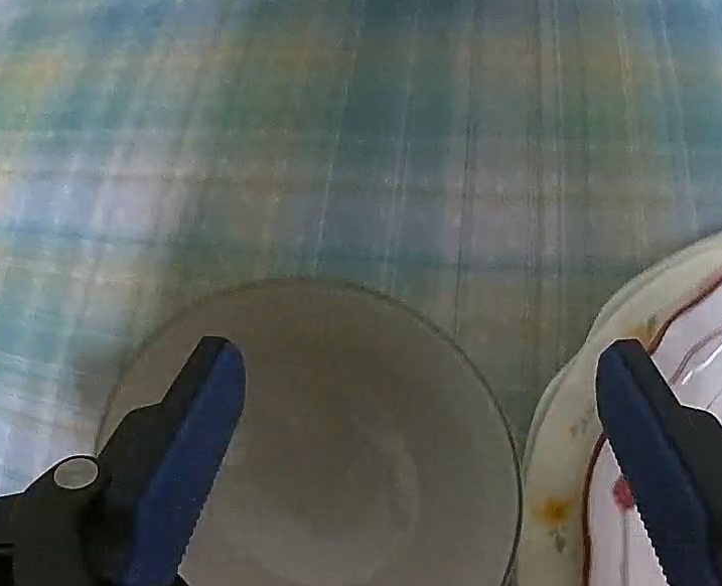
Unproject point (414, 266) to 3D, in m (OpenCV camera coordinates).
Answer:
(0.022, -0.011, 0.260)

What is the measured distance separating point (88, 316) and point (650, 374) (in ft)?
0.84

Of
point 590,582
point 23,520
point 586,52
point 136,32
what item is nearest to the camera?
point 23,520

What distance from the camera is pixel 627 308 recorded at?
195 mm

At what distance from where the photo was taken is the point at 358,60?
0.982 feet

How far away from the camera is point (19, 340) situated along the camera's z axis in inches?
11.16

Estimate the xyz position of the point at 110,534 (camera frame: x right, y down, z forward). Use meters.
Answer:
(-0.034, 0.033, 0.075)

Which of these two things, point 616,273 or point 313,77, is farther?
point 313,77

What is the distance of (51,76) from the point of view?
1.115 feet

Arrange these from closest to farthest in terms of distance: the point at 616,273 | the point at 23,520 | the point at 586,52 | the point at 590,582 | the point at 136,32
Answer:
the point at 23,520, the point at 590,582, the point at 616,273, the point at 586,52, the point at 136,32

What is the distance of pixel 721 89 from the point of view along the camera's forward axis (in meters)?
0.26

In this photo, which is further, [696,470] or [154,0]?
[154,0]

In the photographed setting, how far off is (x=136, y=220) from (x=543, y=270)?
19.3 cm

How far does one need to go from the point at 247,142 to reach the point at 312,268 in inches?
3.01

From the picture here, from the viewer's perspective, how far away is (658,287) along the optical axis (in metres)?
0.20

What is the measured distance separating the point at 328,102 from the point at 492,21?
96 millimetres

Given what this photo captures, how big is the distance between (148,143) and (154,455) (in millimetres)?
255

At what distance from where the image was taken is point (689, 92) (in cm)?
26.1

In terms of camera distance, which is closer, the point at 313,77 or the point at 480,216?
the point at 480,216

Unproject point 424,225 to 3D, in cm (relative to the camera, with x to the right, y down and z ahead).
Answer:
(2.7, -2.9, 26.5)

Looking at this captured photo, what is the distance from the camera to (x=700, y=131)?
0.25 meters

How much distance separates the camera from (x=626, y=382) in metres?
0.10

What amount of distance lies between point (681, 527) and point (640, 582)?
11.6 cm
